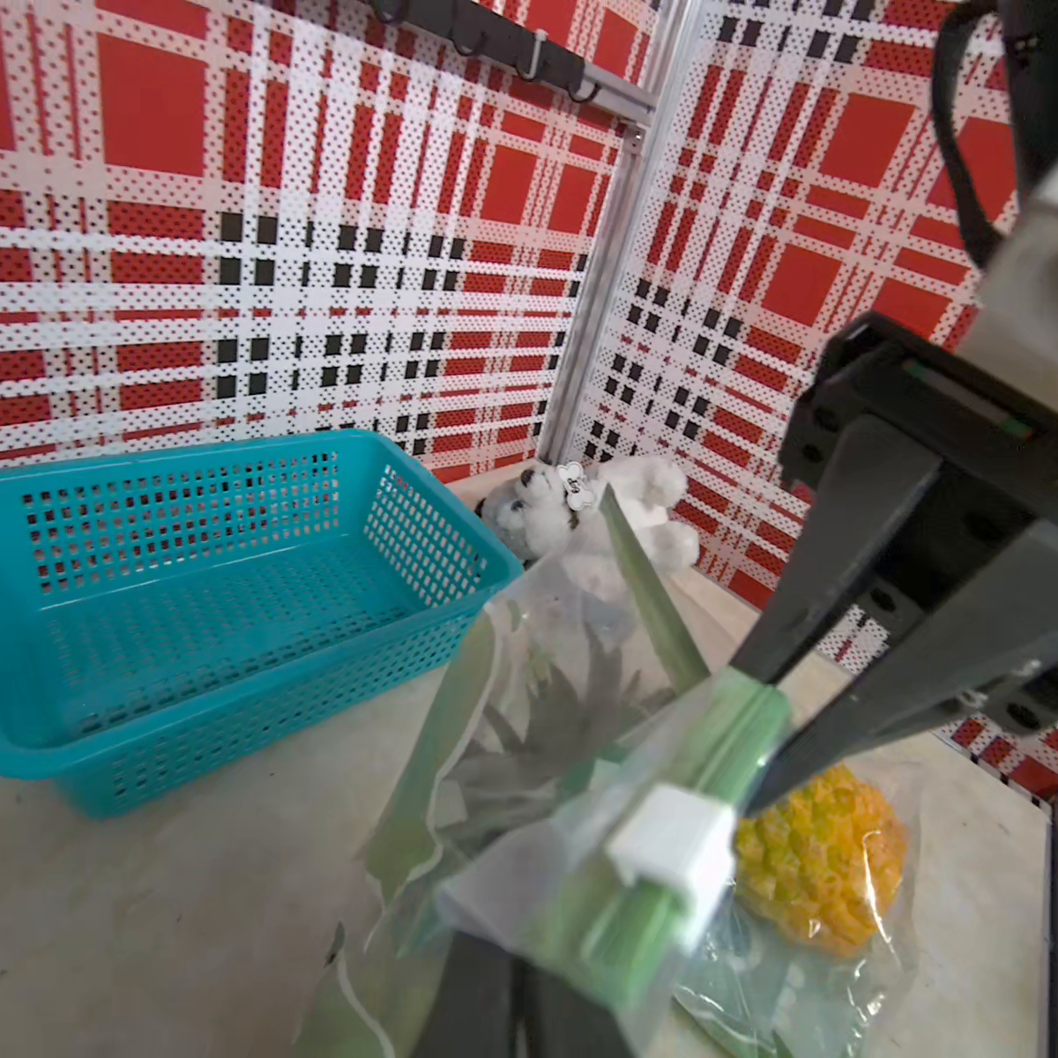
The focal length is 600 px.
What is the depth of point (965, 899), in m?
0.481
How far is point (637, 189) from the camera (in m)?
0.782
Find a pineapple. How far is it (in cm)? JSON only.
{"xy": [821, 853], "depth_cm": 36.6}
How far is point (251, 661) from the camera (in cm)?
48.2
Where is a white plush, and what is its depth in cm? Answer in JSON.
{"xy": [527, 512], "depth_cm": 64.0}
